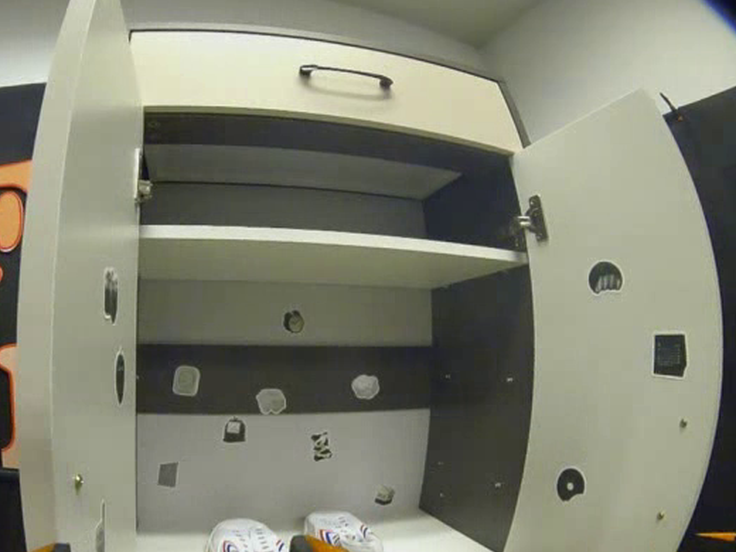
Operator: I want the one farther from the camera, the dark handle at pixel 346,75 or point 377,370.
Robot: Point 377,370.
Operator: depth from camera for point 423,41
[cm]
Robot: About 154.1 cm.
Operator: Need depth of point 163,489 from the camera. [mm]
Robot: About 583 mm.
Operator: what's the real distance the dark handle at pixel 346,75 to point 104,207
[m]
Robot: About 0.443 m.
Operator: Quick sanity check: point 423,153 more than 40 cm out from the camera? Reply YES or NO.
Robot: YES.
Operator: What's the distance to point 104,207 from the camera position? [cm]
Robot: About 23.9 cm.
